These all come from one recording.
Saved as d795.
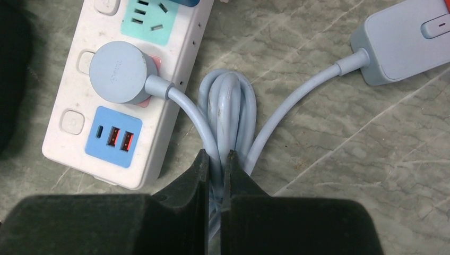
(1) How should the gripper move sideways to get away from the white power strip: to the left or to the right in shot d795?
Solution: right
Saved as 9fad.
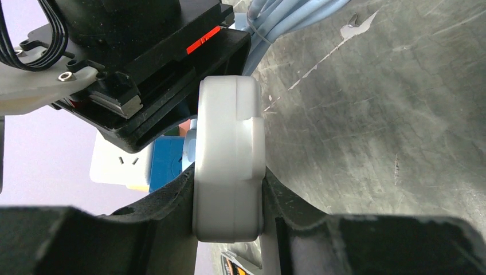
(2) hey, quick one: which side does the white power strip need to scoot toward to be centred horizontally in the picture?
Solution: right
